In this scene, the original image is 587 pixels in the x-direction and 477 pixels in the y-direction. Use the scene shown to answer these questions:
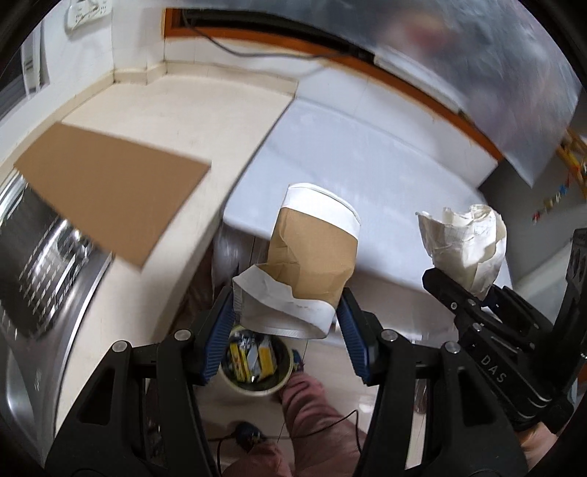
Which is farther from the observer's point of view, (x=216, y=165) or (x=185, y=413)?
(x=216, y=165)

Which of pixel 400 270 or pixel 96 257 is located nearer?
pixel 96 257

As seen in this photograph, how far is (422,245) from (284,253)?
0.30m

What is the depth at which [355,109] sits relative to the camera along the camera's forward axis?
495 millimetres

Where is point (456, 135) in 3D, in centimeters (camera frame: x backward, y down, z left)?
(-44.5, -27.1, -45.8)

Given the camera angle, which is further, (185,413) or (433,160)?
(433,160)

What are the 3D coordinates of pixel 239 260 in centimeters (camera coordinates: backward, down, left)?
(-35.2, 4.1, 7.8)

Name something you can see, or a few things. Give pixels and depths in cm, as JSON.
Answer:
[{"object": "crushed paper cup", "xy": [308, 264], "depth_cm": 10.5}]

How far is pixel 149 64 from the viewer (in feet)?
1.37

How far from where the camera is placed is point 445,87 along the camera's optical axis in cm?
33.8

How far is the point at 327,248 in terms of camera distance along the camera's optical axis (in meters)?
0.11

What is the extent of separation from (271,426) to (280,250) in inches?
38.72

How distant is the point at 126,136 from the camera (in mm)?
303

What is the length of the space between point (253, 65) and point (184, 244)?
50.0 centimetres

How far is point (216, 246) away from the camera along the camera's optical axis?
1.040 feet

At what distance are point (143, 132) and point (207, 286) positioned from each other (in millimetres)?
310

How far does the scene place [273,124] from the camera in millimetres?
411

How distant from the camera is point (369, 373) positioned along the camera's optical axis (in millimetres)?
64
